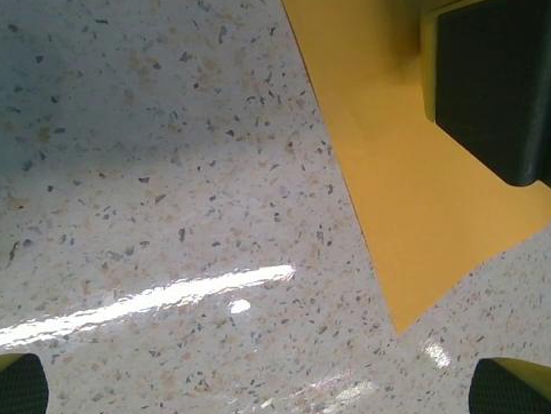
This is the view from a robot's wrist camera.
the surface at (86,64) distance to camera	11.5 centimeters
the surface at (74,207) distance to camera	12.2 centimeters
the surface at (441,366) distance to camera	23.6 centimeters
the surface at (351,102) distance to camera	16.4 centimeters
